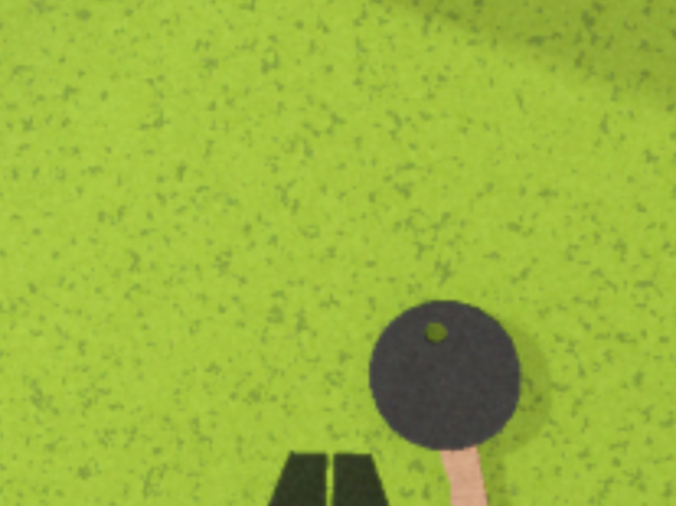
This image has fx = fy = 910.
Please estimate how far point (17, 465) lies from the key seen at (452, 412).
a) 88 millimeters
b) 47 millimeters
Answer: a) 88 millimeters
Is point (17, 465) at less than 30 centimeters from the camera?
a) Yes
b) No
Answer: a) Yes
